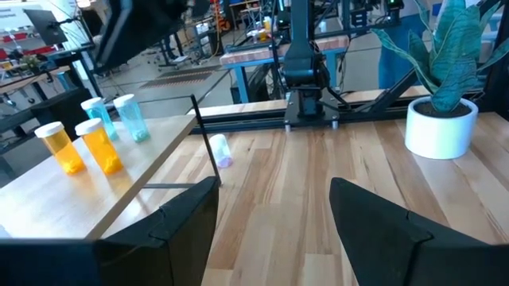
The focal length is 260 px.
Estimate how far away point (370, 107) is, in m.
0.58
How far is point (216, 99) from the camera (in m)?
3.29
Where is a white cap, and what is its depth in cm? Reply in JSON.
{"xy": [48, 129], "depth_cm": 29.4}
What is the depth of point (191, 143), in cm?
67.0
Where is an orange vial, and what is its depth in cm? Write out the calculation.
Pixel: (89, 129)
Endpoints: (85, 120), (111, 173)
Size in the image = sqrt((111 - 85)**2 + (173 - 120)**2) = 59 px
Actual size ~ 6.7 cm
Distance from the camera = focal length * actual size / size in the image = 260 * 6.7 / 59 = 29.5 cm
